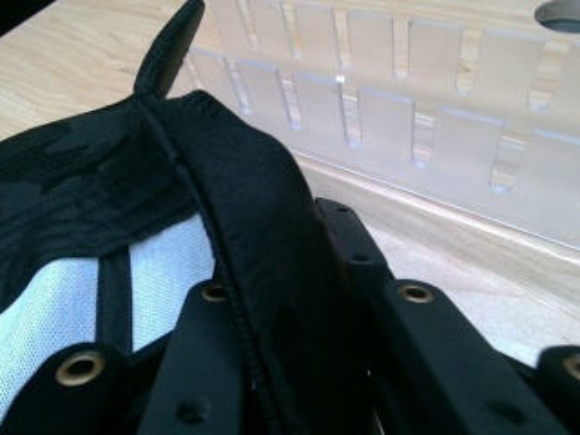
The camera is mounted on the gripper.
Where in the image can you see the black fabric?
(260, 225)

